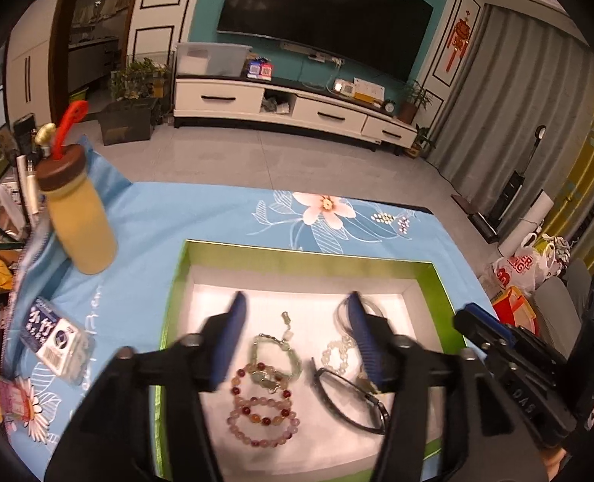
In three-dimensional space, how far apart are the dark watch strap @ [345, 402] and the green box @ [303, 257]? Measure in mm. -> 154 millimetres.
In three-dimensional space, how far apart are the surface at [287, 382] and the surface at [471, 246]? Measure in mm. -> 1736 millimetres.
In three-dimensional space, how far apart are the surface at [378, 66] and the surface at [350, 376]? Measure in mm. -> 2186 millimetres.
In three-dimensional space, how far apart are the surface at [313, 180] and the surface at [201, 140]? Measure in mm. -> 781 millimetres.
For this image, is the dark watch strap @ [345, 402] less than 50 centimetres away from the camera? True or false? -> True.
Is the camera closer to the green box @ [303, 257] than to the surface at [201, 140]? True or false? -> True.
